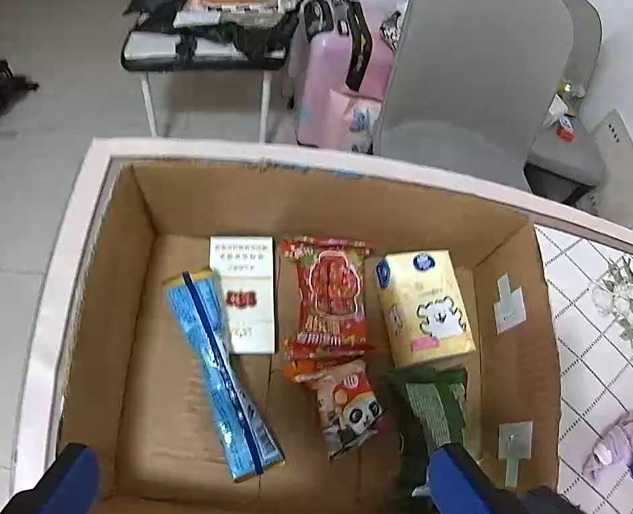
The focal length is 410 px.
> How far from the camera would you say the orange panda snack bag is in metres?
0.282m
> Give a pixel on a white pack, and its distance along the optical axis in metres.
245,293, 0.339m
